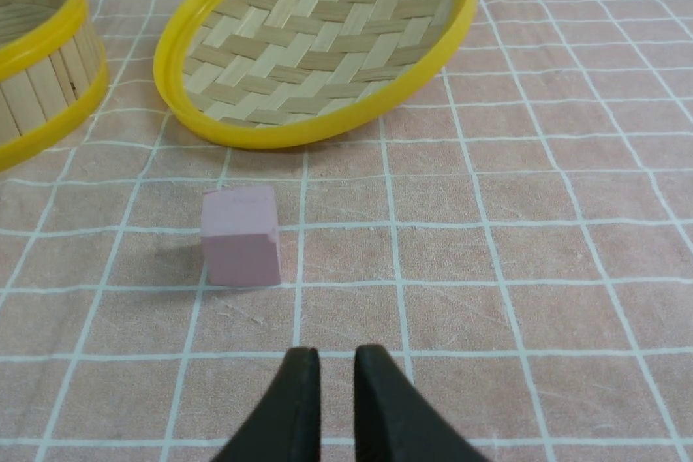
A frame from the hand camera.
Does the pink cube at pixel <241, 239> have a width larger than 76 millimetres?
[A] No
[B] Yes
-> [A]
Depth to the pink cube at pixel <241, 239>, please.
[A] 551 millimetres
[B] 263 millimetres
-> [B]
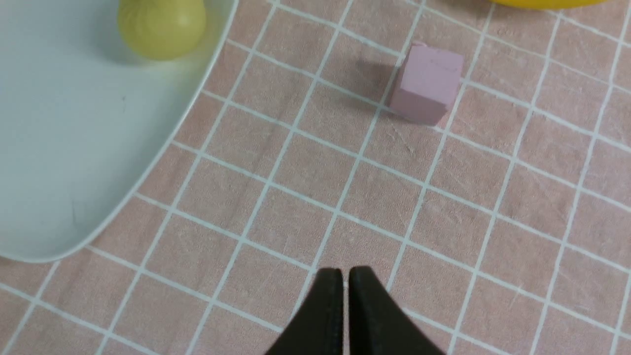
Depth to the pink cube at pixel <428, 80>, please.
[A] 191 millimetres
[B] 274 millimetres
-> [B]
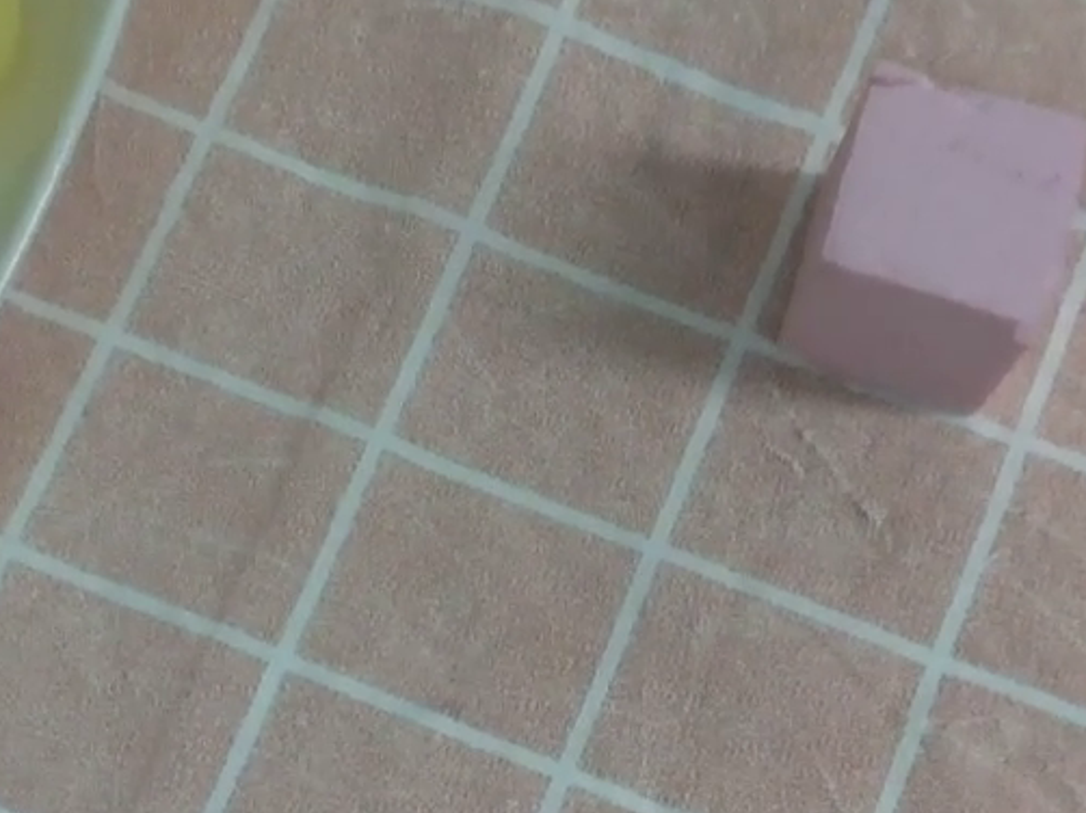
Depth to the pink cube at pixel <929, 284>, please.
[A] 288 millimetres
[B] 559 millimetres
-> [A]
